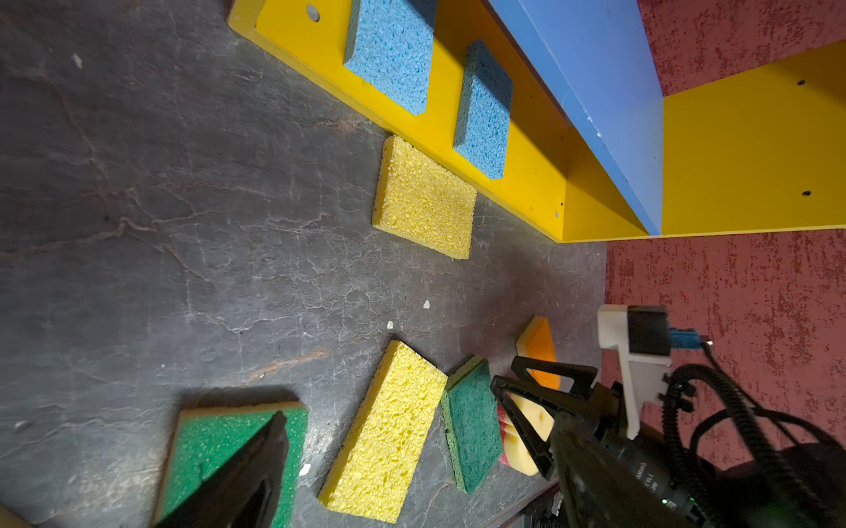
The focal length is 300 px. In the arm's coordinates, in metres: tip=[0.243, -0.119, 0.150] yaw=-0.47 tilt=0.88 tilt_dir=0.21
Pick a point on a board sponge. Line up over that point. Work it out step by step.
Board sponge: pixel (368, 479)
Spot straight below the gripper: (267, 351)
Gap right in the image ≈ 0.070 m
Gap up in the image ≈ -0.101 m
Image right, in the arm's axes = (cos(yaw), sin(yaw)) = (cos(-0.47), sin(-0.47)) = (0.892, -0.453)
Image up, in the arm's axes = (-sin(yaw), cos(yaw)) = (0.453, 0.892)
Move = gap right * image right + gap up * image up = 0.070 * (0.892, -0.453) + (-0.101) * (0.453, 0.892) = (0.017, -0.122) m
Target = tip + move = (0.243, -0.119) + (0.017, -0.122) = (0.260, -0.241) m
Length of the move = sqrt(0.017^2 + (-0.122)^2) = 0.123 m
Lined up to begin with (within 0.02 m)? 0.123 >= 0.02, so no
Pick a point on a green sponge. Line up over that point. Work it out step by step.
Green sponge: pixel (468, 402)
Spot straight below the gripper: (267, 351)
Gap right in the image ≈ 0.193 m
Gap up in the image ≈ -0.078 m
Image right, in the arm's axes = (cos(yaw), sin(yaw)) = (cos(-0.47), sin(-0.47)) = (0.892, -0.453)
Image up, in the arm's axes = (-sin(yaw), cos(yaw)) = (0.453, 0.892)
Move = gap right * image right + gap up * image up = 0.193 * (0.892, -0.453) + (-0.078) * (0.453, 0.892) = (0.137, -0.157) m
Target = tip + move = (0.243, -0.119) + (0.137, -0.157) = (0.380, -0.276) m
Length of the move = sqrt(0.137^2 + (-0.157)^2) = 0.208 m
Lined up to begin with (within 0.02 m)? 0.208 >= 0.02, so no
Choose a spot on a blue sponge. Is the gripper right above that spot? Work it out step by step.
Blue sponge: pixel (392, 26)
Spot straight below the gripper: (267, 351)
Gap right in the image ≈ 0.080 m
Gap up in the image ≈ 0.235 m
Image right, in the arm's axes = (cos(yaw), sin(yaw)) = (cos(-0.47), sin(-0.47)) = (0.892, -0.453)
Image up, in the arm's axes = (-sin(yaw), cos(yaw)) = (0.453, 0.892)
Move = gap right * image right + gap up * image up = 0.080 * (0.892, -0.453) + 0.235 * (0.453, 0.892) = (0.178, 0.173) m
Target = tip + move = (0.243, -0.119) + (0.178, 0.173) = (0.421, 0.054) m
Length of the move = sqrt(0.178^2 + 0.173^2) = 0.248 m
Lined up (within 0.02 m)? 0.248 >= 0.02, so no
